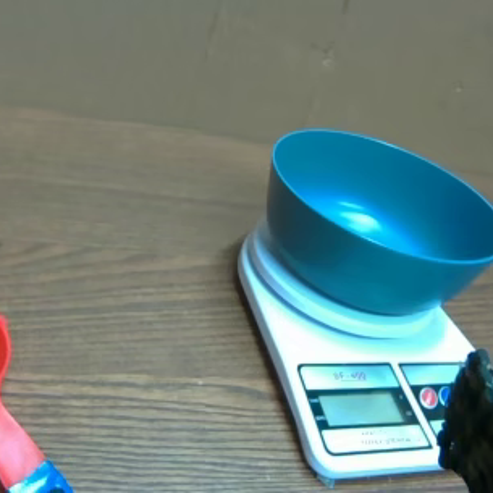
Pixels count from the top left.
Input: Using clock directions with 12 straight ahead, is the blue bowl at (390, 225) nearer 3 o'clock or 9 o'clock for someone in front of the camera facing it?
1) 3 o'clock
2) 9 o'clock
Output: 2
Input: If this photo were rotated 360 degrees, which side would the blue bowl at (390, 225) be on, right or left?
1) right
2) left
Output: 1
